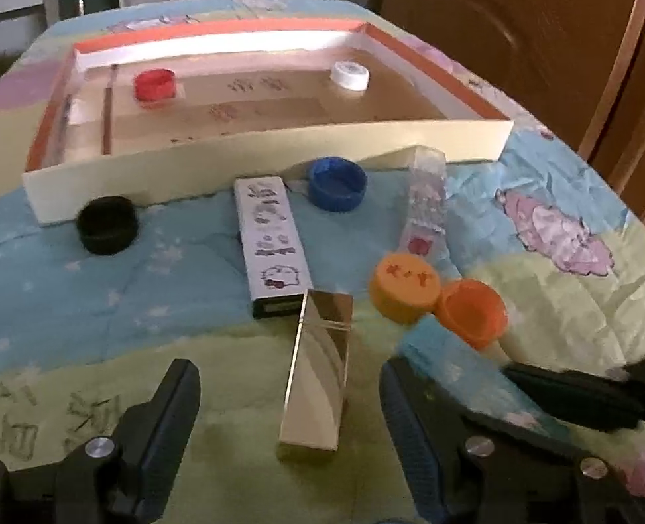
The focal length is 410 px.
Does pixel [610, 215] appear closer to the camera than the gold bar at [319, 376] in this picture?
Nope

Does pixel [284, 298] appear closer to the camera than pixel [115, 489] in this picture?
Nope

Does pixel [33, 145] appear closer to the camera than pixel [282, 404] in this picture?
Nope

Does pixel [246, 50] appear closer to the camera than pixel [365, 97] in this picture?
Nope

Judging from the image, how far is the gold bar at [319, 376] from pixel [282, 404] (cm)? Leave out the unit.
2.0

